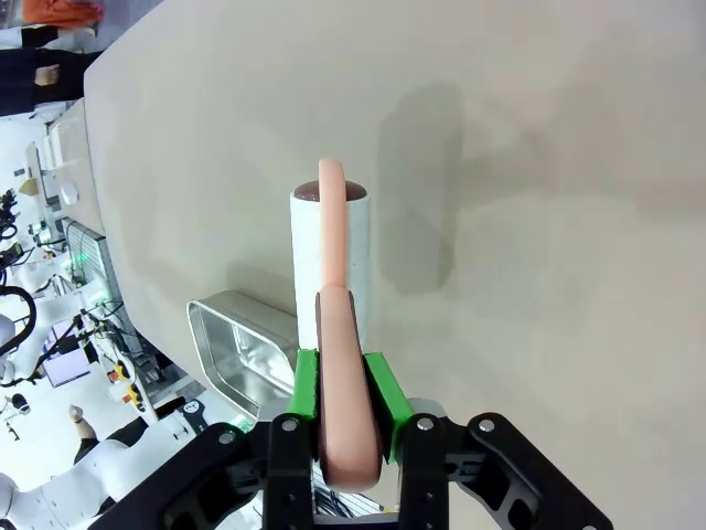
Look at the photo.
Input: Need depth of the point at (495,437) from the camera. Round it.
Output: Close to 10 centimeters.
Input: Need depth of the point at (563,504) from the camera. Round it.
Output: Close to 8 centimeters.
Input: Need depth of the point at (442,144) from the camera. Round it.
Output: Close to 24 centimeters.
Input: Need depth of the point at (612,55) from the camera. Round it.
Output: Close to 15 centimeters.
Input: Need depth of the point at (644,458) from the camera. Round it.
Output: Close to 20 centimeters.
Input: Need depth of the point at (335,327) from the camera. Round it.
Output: Close to 15 centimeters.
